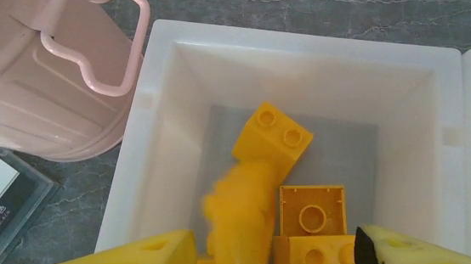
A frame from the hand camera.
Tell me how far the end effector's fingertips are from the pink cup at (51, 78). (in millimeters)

108 mm

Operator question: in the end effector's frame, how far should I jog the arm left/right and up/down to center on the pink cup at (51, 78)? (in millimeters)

left by 88 mm; up by 30 mm

